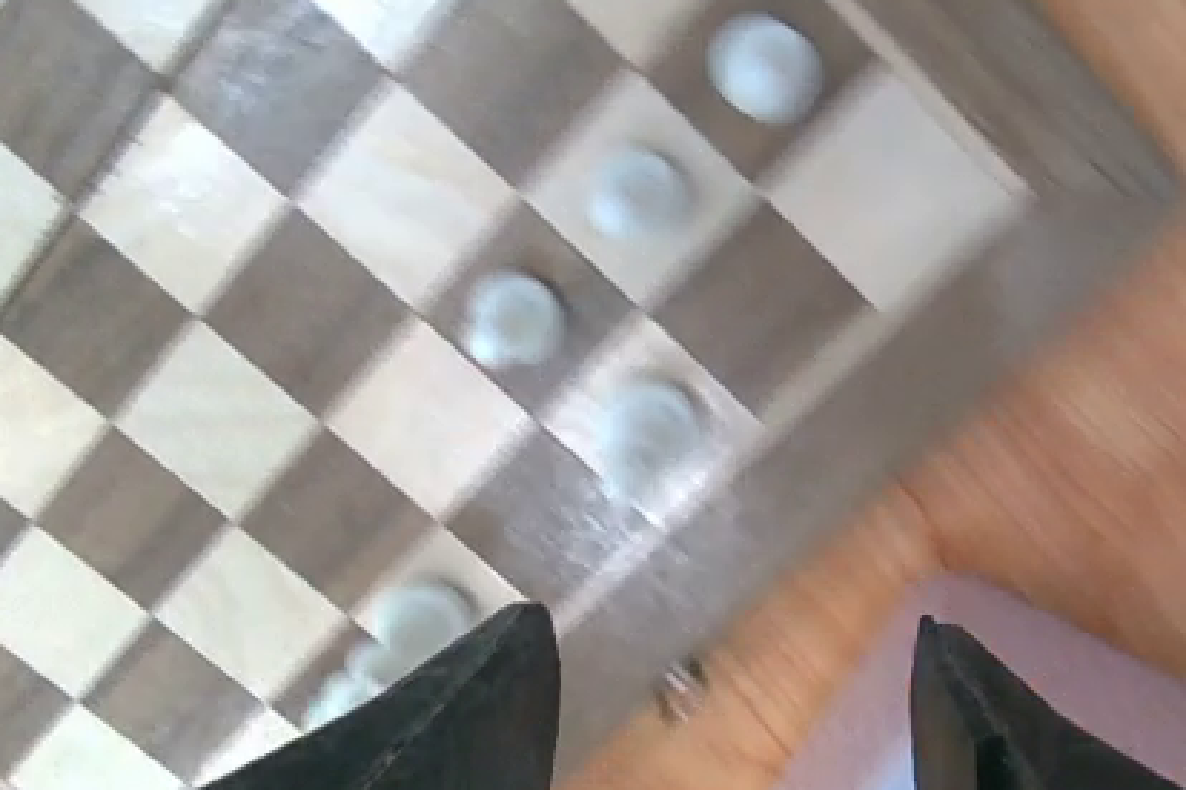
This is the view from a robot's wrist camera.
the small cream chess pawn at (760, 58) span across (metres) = 0.020
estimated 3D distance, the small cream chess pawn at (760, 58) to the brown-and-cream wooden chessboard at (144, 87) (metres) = 0.110
